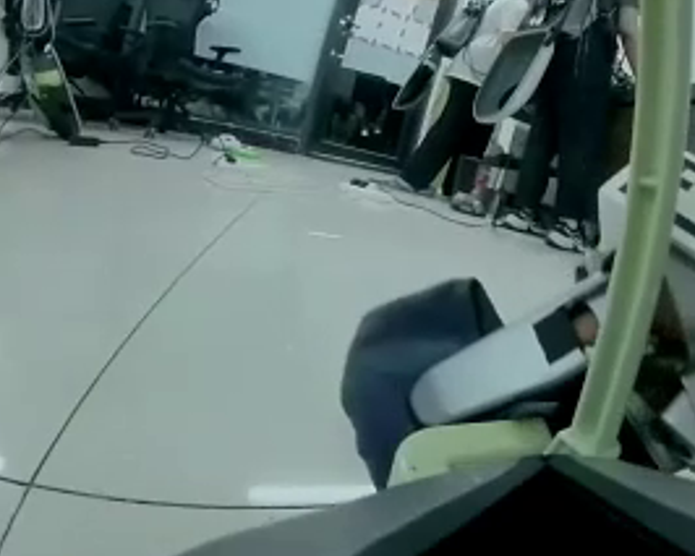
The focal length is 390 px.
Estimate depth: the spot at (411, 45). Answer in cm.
around 307.3 cm
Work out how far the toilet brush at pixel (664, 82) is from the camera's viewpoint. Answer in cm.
around 7.3 cm
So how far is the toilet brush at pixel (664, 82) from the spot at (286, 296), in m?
around 0.480 m
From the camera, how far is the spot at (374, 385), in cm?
around 18.8 cm
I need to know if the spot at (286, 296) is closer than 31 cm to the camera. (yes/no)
no
